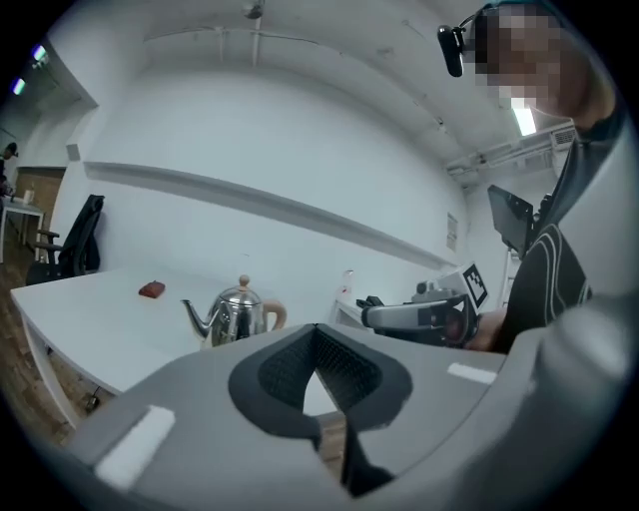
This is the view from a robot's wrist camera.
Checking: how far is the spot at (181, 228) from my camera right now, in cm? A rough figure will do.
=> 94 cm
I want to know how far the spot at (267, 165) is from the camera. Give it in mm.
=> 1016 mm
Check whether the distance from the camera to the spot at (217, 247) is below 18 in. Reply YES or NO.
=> NO
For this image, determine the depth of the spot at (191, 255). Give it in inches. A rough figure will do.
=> 38 in
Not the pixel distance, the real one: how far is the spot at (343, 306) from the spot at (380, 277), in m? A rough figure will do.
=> 0.59 m
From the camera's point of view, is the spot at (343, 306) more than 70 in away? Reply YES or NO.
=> NO
